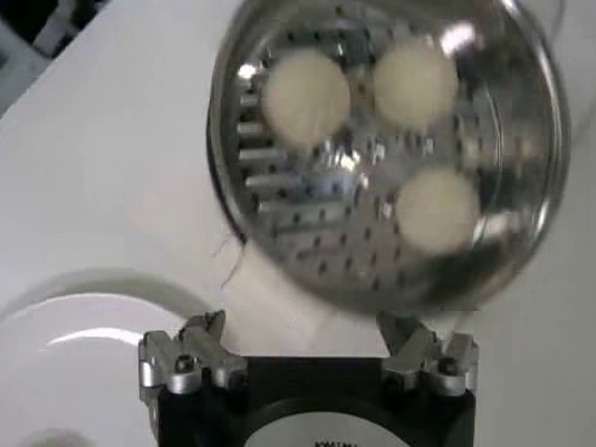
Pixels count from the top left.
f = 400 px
Operator: Give the depth of the spot at pixel column 498, row 184 relative to the camera. Report lengths in metres.
Robot: 0.392 m
Operator: Figure out whether the spot at pixel column 227, row 264 or the spot at pixel column 549, row 334 is nearer the camera.
Robot: the spot at pixel column 227, row 264
Operator: Does the spot at pixel column 328, row 54 or the spot at pixel column 32, row 283 sit farther from the camera?
Robot: the spot at pixel column 32, row 283
